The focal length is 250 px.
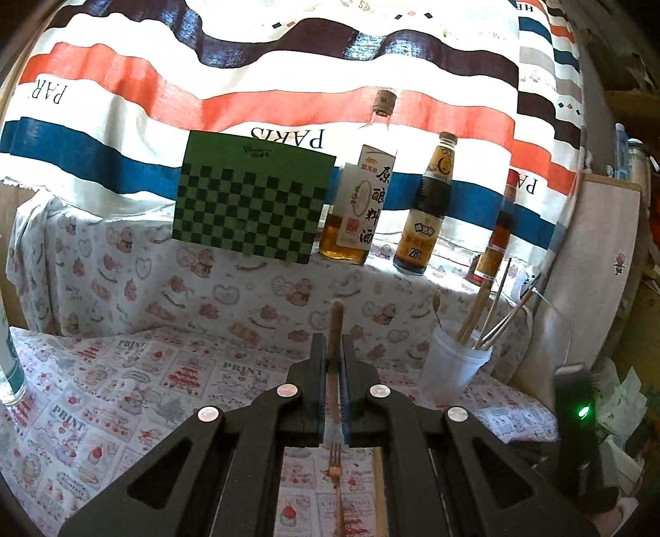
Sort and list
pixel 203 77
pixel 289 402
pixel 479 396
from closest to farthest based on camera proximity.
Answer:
pixel 289 402 < pixel 203 77 < pixel 479 396

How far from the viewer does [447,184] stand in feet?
1.167

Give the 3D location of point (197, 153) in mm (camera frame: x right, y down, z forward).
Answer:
(-147, -136, 233)

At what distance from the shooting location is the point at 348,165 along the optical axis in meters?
0.313

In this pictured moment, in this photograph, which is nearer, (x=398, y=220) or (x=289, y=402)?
(x=289, y=402)

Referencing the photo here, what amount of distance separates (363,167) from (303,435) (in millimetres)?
307

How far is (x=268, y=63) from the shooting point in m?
0.251

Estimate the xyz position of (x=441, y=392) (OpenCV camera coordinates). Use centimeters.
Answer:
(16.4, 16.8, 31.4)

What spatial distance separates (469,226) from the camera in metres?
0.355

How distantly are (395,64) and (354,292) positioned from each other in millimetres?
366

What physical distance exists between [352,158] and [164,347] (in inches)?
14.04

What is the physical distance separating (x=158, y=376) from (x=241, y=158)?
268mm

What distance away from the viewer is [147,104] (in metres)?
0.222

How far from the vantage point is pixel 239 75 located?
0.868 ft

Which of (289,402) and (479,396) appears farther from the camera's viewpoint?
(479,396)

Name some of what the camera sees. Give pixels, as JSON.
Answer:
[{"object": "single chopstick", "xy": [336, 314]}]

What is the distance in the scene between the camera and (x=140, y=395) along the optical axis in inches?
7.64

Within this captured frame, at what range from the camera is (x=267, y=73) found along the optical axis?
262 millimetres
